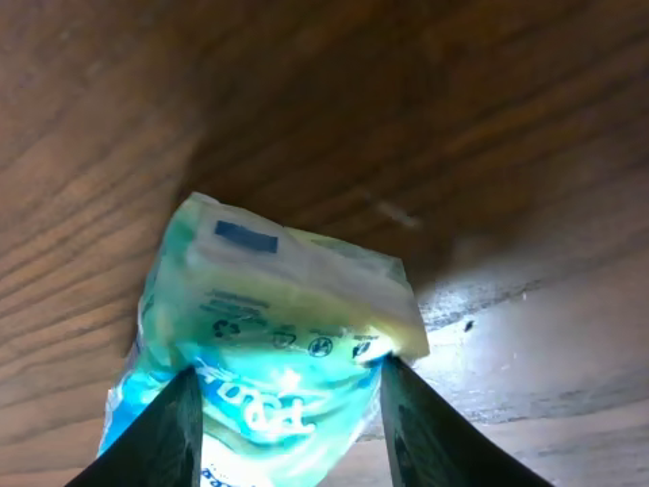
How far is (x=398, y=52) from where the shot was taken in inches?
2.95

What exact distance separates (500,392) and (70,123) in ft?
0.382

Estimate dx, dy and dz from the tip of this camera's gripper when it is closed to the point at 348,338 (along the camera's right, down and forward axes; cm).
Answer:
(1.4, -1.6, -0.8)

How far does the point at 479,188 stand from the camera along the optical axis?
85mm

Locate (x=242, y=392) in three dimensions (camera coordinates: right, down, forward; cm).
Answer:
(-1.7, 3.1, 9.1)

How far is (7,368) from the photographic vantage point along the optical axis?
0.138 meters

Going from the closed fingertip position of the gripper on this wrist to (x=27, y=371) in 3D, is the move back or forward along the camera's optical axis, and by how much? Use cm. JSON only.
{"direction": "forward", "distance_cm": 4.2}

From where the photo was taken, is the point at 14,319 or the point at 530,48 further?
the point at 14,319

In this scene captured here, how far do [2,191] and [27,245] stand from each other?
1.6 centimetres

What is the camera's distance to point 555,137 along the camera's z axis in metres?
0.079

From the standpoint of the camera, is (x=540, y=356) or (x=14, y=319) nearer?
(x=540, y=356)

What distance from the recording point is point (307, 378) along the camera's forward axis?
0.295ft

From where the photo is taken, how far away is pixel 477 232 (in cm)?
8.9

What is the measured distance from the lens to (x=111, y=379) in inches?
5.17

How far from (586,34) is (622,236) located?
3.7 centimetres

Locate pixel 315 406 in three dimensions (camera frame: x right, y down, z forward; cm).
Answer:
(-0.2, 3.5, 9.4)

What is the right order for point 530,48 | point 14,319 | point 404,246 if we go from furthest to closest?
point 14,319, point 404,246, point 530,48

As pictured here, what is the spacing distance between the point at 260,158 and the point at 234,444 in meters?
0.064

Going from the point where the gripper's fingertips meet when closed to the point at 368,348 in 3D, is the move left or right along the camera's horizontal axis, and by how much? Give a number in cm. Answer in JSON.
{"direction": "right", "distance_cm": 1.8}

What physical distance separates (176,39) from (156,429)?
0.224ft

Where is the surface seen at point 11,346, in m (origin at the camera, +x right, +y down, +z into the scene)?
(-0.101, 0.034, 0.132)

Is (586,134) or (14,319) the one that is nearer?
(586,134)

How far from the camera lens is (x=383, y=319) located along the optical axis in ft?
0.285

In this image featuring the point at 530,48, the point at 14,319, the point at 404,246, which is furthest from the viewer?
the point at 14,319

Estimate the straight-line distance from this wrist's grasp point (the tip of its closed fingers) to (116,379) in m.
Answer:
0.063

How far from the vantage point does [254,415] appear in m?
0.094
